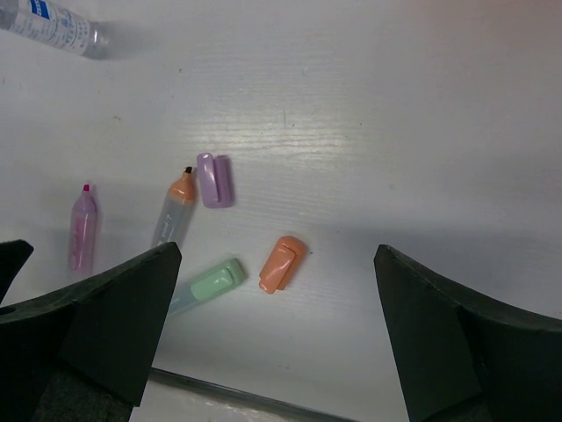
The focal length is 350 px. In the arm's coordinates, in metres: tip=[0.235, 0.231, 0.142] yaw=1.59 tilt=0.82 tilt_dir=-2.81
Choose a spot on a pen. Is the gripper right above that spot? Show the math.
Pen: pixel (178, 204)
Spot straight below the gripper: (333, 217)
Error right in the image ≈ -0.129 m
Error up in the image ≈ 0.007 m
Image right, in the arm's axes = (cos(yaw), sin(yaw)) = (cos(1.59), sin(1.59)) = (-0.019, 1.000)
Image up, in the arm's axes = (-sin(yaw), cos(yaw)) = (-1.000, -0.019)
Move = error right × image right + error up × image up = -0.129 × (-0.019, 1.000) + 0.007 × (-1.000, -0.019) = (-0.005, -0.129) m
New position = tip + move = (0.235, 0.231) + (-0.005, -0.129) = (0.230, 0.102) m
Distance to move = √((-0.005)² + (-0.129)²) = 0.129 m
Lined up (within 0.02 m)? 0.129 ≥ 0.02, so no
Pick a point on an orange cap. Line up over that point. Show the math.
Orange cap: pixel (285, 258)
Spot straight below the gripper: (333, 217)
Error right in the image ≈ -0.035 m
Error up in the image ≈ -0.032 m
Image right, in the arm's axes = (cos(yaw), sin(yaw)) = (cos(1.59), sin(1.59)) = (-0.019, 1.000)
Image up, in the arm's axes = (-sin(yaw), cos(yaw)) = (-1.000, -0.019)
Move = error right × image right + error up × image up = -0.035 × (-0.019, 1.000) + (-0.032) × (-1.000, -0.019) = (0.033, -0.034) m
New position = tip + move = (0.235, 0.231) + (0.033, -0.034) = (0.268, 0.197) m
Distance to move = √(0.033² + (-0.034)²) = 0.047 m
Already lined up (within 0.02 m)? 0.047 ≥ 0.02, so no
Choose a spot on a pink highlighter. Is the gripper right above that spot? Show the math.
Pink highlighter: pixel (84, 210)
Spot straight below the gripper: (333, 217)
Error right in the image ≈ -0.241 m
Error up in the image ≈ -0.001 m
Image right, in the arm's axes = (cos(yaw), sin(yaw)) = (cos(1.59), sin(1.59)) = (-0.019, 1.000)
Image up, in the arm's axes = (-sin(yaw), cos(yaw)) = (-1.000, -0.019)
Move = error right × image right + error up × image up = -0.241 × (-0.019, 1.000) + (-0.001) × (-1.000, -0.019) = (0.006, -0.241) m
New position = tip + move = (0.235, 0.231) + (0.006, -0.241) = (0.241, -0.010) m
Distance to move = √(0.006² + (-0.241)²) = 0.241 m
Lined up (within 0.02 m)? 0.241 ≥ 0.02, so no
